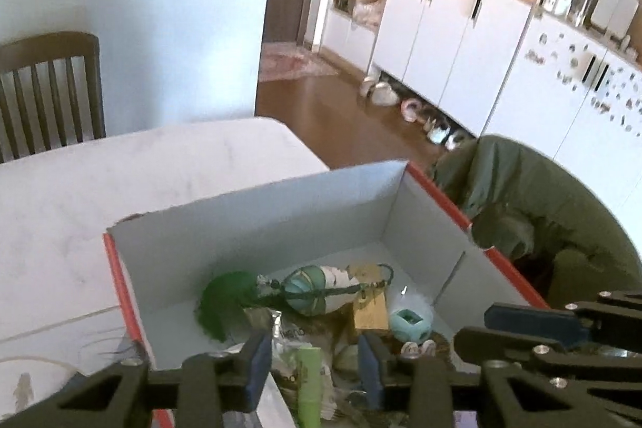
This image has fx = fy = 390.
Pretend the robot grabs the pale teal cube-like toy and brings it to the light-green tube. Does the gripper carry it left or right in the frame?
left

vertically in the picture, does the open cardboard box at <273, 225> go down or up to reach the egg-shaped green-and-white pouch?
down

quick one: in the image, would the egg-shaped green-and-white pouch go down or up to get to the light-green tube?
down

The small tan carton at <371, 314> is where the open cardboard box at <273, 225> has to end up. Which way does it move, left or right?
right

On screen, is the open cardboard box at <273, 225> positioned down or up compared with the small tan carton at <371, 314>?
up

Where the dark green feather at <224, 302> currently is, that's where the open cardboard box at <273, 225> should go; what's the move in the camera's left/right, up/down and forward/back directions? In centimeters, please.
3.8 left, 6.5 down and 2.6 back

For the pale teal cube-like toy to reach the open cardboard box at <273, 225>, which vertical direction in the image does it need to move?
up

